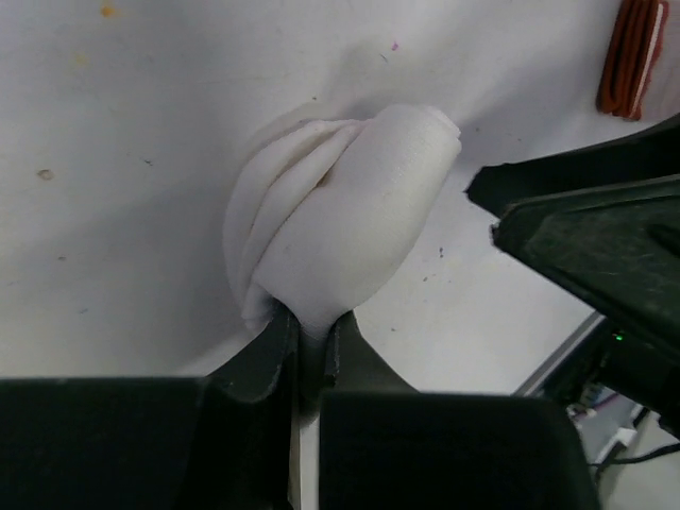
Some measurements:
The spot at pixel x=71, y=36 closer than 6.2 cm to the lens? Write 1 for yes and 0 for no. -> 0
Where along the depth axis is the spot at pixel x=367, y=97, counting from the camera? No need to be exact. -> about 15 cm
What's the depth of the spot at pixel x=460, y=252 in this frame? No need to be exact. -> about 23 cm
From the camera, how far is the spot at pixel x=380, y=245? No need to be exact. -> about 12 cm
